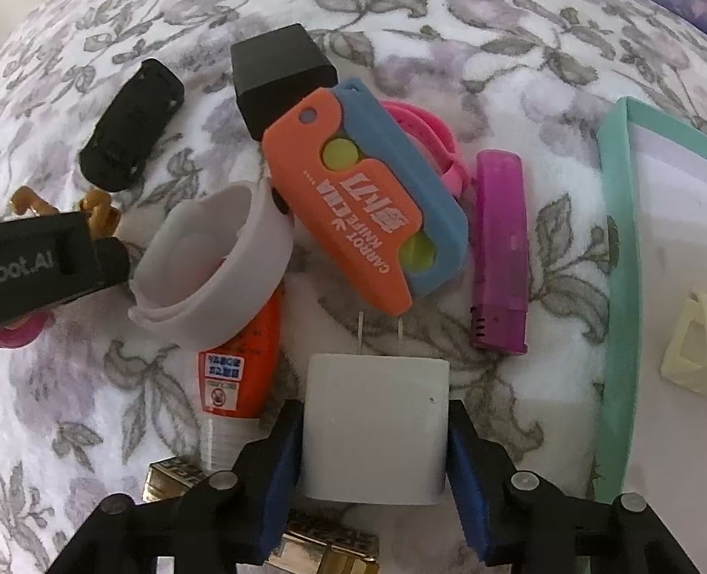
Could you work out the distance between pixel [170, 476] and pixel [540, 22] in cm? approximately 30.3 cm
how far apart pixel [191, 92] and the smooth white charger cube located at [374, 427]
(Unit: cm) approximately 19.2 cm
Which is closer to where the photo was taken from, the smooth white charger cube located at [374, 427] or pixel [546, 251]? the smooth white charger cube located at [374, 427]
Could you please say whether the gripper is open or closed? Partly open, with its fingers apart.
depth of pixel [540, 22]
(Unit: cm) approximately 17.7 cm
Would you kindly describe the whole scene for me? A black gripper is over a white floral cloth with an assortment of small items spread on it. These include an orange and blue toy carrot knife, a white plug adapter, a purple lighter-like object, a white looped band and an orange bottle. Part of a tray or box with a teal rim is visible on the right.
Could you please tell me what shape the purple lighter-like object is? It is a long, narrow shape with rounded edges.
